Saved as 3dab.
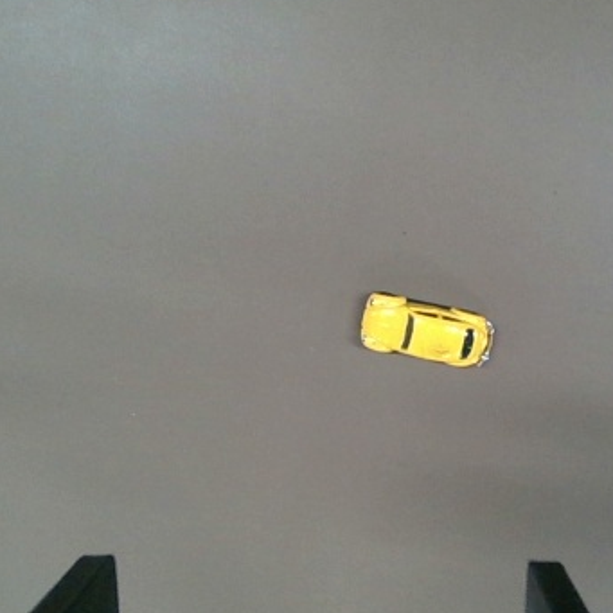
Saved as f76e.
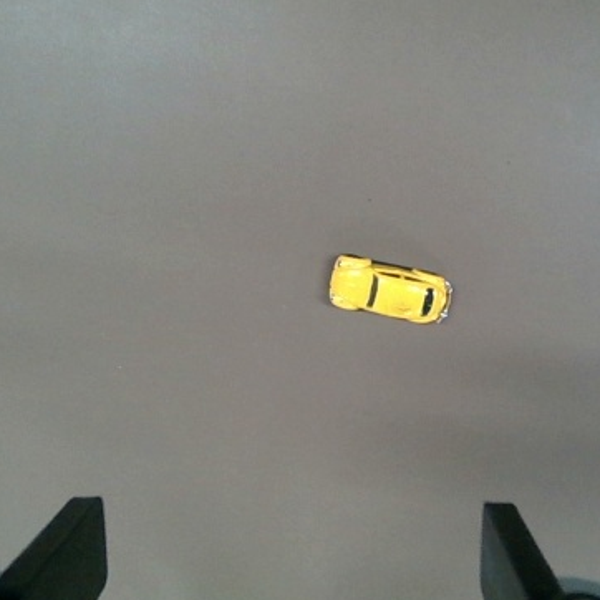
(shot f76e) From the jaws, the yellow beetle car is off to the right as seen in the photo.
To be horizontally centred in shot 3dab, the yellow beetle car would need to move left.
